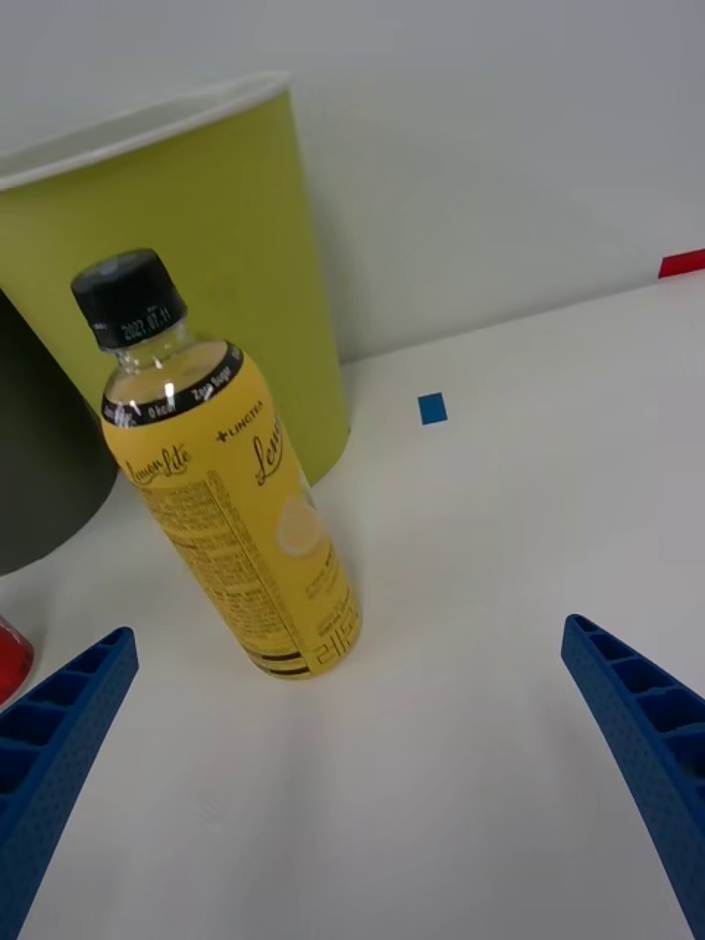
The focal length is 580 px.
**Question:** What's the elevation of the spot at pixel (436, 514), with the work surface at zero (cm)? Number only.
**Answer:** 0.0

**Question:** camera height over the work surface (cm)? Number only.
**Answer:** 25.4

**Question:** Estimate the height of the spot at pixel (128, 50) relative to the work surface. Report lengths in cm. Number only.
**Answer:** 25.9

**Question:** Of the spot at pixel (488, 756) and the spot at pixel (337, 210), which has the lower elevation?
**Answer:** spot at pixel (488, 756)

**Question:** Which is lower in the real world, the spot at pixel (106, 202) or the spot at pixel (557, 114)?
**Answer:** spot at pixel (557, 114)

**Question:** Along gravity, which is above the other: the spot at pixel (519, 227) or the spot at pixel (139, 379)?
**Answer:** spot at pixel (139, 379)

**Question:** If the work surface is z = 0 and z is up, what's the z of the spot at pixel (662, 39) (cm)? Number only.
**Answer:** 17.6

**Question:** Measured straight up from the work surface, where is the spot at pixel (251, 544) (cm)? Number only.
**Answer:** 10.2

